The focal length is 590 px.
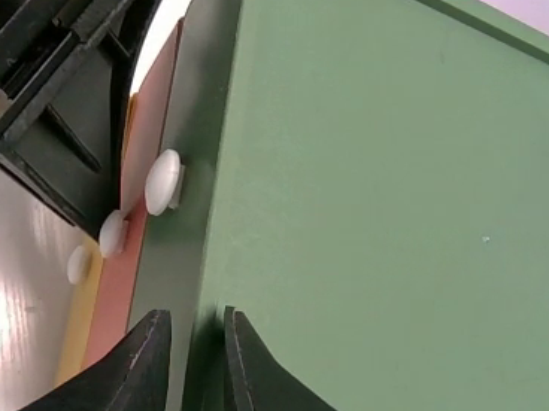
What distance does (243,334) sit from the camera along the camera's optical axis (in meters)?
0.124

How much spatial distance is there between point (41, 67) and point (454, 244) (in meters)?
0.151

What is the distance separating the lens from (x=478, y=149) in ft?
0.693

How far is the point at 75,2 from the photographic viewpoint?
204 mm

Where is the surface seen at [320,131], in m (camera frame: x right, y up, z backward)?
(0.013, 0.022, -0.179)

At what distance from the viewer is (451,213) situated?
19.8 centimetres

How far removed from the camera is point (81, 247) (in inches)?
13.12

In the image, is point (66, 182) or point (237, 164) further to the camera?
point (66, 182)

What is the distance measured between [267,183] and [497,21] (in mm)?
123

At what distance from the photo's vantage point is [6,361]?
1.019ft

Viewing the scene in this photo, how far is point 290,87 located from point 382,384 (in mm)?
91

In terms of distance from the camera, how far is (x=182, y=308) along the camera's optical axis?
0.494 ft

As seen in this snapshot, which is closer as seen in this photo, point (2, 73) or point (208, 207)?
point (208, 207)

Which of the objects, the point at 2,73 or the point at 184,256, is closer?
the point at 184,256

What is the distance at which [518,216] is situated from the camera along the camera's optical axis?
0.700ft

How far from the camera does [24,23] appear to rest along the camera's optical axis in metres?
0.191

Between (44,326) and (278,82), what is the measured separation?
22.8 centimetres

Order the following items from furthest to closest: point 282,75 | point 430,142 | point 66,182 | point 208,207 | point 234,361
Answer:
point 66,182
point 430,142
point 282,75
point 208,207
point 234,361

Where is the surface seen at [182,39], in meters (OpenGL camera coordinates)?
(-0.037, 0.066, -0.239)

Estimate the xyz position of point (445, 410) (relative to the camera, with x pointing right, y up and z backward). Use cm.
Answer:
(5.2, -6.2, -17.7)

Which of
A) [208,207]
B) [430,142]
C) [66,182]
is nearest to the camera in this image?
[208,207]

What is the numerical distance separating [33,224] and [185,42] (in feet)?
0.560

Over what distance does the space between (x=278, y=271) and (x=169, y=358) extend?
0.039 metres
